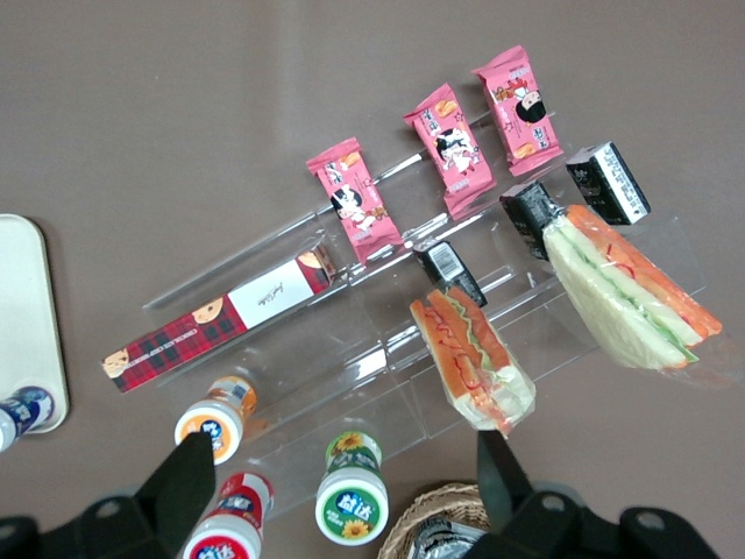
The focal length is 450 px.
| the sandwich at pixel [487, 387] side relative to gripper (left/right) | Right. |
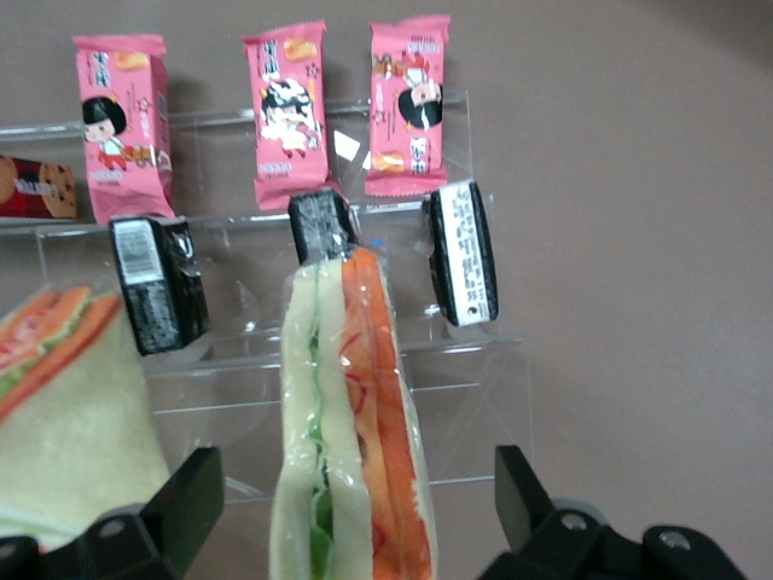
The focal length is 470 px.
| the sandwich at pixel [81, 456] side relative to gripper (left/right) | Left. |
